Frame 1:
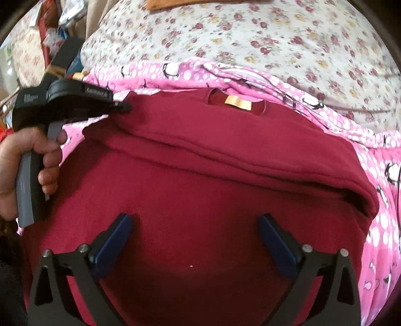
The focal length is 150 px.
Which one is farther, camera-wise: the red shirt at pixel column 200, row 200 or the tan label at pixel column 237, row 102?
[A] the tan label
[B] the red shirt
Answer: [A] the tan label
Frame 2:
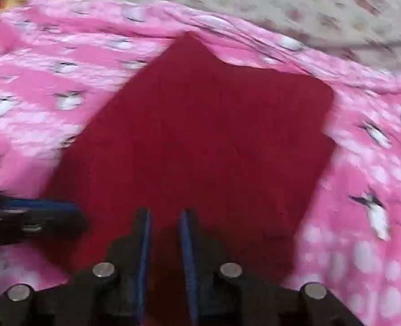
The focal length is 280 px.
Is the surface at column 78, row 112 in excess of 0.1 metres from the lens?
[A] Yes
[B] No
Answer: [A] Yes
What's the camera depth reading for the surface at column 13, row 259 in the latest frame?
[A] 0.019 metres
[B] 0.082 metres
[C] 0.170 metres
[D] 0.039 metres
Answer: [C] 0.170 metres
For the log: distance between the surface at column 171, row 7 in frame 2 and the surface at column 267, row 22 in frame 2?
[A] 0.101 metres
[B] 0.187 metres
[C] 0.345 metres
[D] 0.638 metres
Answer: [B] 0.187 metres
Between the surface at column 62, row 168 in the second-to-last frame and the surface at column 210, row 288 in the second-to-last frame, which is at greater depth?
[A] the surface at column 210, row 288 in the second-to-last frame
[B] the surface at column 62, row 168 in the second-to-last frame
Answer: [B] the surface at column 62, row 168 in the second-to-last frame
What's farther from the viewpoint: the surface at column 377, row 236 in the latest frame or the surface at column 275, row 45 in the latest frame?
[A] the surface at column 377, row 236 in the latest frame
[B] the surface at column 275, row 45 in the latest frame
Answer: [B] the surface at column 275, row 45 in the latest frame
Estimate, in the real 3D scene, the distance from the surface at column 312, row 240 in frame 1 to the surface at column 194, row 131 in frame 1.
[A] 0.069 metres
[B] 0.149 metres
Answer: [B] 0.149 metres
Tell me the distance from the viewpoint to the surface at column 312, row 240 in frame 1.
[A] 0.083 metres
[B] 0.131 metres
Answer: [A] 0.083 metres
